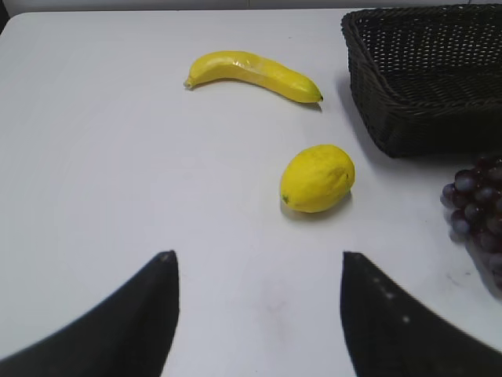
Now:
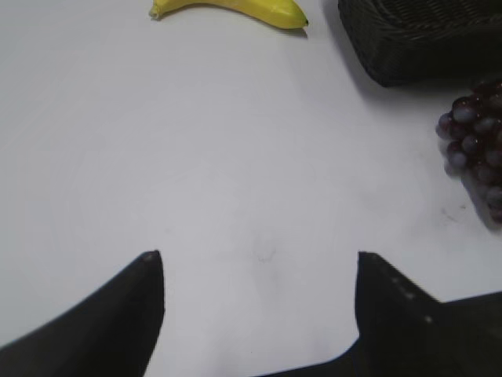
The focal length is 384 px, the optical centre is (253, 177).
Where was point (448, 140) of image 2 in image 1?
[452, 209]
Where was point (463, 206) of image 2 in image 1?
[468, 273]
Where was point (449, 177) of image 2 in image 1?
[454, 245]
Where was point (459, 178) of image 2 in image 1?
[463, 246]
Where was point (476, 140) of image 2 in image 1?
[477, 209]
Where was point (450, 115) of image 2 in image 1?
[453, 186]
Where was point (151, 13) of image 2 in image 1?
[186, 84]
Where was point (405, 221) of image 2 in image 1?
[410, 283]
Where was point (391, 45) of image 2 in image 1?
[396, 120]
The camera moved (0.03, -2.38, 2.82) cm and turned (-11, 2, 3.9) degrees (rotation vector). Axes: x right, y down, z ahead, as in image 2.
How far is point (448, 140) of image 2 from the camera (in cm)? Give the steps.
Same point in image 1: (452, 209)
Lens distortion: small
Without the rotation = (452, 209) rotated by (11, -2, -3.9) degrees = (436, 122)
Parallax in y = 122 - 140 = -18 px
Pixels from centre = 122 - 177 = -55 px
Depth = (focal length * move down - pixels from centre * move ahead) / parallax = (384 * (-2.38) - (-55) * 2.82) / (-18) = (-913.92 - (-155.1)) / (-18) = -758.82 / (-18) = 42.2 cm
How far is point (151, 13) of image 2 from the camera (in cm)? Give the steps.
Same point in image 1: (186, 84)
Lens distortion: small
Without the rotation = (186, 84) rotated by (11, -2, -3.9) degrees = (158, 6)
Parallax in x = 158 - 151 = 7 px, too small to triangulate
Depth by eye ~ 50.4 cm
